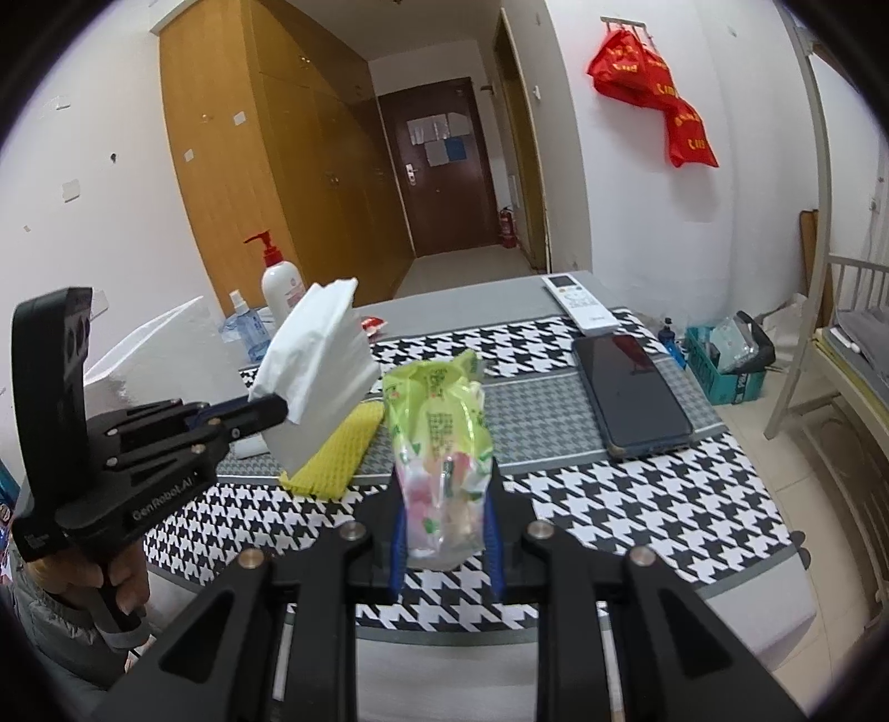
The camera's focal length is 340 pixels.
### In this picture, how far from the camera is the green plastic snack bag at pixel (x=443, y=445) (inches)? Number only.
4.3

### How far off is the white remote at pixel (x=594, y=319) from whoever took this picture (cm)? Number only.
36.9

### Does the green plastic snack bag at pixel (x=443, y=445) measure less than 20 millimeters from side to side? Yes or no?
No.

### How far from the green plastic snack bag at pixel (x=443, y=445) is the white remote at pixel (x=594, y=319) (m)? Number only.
0.327

